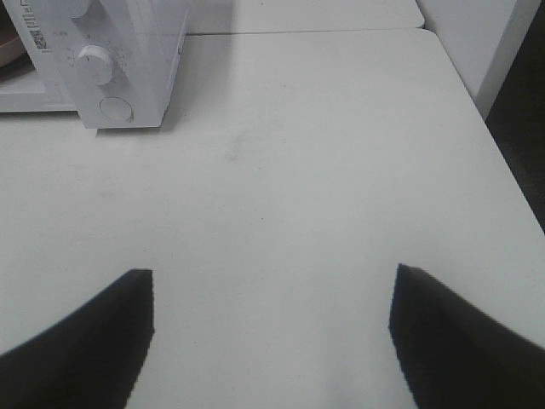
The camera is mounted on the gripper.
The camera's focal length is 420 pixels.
1. Question for the scene: gripper goes 18 cm ahead in its facing direction — is the round button at (116, 108) still beyond it?
yes
2. Which side would I find the round button at (116, 108) on relative to my fingers, left or right? Answer in a sentence.
I'm going with left.
